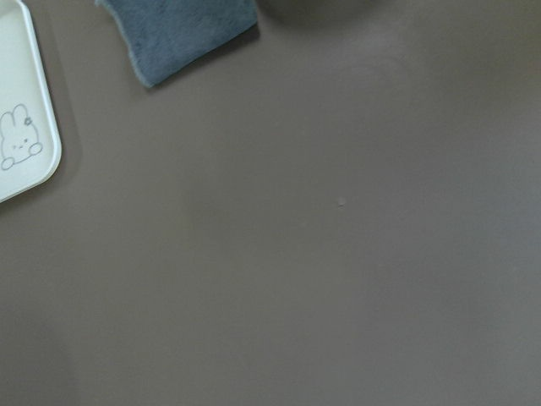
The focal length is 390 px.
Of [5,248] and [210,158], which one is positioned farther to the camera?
[5,248]

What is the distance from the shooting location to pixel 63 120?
1.330ft

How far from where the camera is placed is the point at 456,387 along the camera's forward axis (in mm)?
277

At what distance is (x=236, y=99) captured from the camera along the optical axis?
1.141ft

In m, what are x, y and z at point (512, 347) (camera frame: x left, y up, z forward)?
(-0.166, -0.100, 0.269)

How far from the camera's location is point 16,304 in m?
0.400

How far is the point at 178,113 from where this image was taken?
1.194 ft

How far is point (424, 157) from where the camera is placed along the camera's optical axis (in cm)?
29.7

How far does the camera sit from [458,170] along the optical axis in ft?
0.948

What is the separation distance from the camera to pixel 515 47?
285mm

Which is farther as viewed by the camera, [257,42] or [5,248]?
[5,248]

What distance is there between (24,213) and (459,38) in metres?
0.438

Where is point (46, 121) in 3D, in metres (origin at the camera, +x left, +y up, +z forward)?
(0.235, 0.084, 0.407)

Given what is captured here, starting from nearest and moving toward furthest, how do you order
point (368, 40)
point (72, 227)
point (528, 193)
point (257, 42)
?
1. point (528, 193)
2. point (368, 40)
3. point (257, 42)
4. point (72, 227)

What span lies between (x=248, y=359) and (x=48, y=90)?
1.128ft

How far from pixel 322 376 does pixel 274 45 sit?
0.278m

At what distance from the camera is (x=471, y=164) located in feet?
0.941

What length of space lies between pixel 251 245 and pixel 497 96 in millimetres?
220

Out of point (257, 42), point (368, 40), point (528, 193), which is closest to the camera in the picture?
point (528, 193)

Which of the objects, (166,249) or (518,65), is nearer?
(518,65)

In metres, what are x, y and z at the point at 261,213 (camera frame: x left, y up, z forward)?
(0.008, -0.010, 0.331)

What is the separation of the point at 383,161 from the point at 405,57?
8.3 centimetres

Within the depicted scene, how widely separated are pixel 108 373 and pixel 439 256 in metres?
0.306
